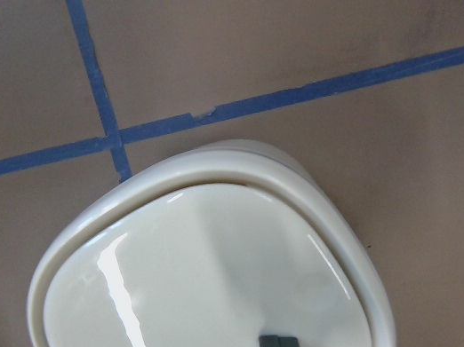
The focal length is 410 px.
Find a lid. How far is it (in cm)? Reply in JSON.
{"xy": [159, 308], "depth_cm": 15.3}
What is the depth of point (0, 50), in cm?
25.9
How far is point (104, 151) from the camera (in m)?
0.273
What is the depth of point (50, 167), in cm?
27.8
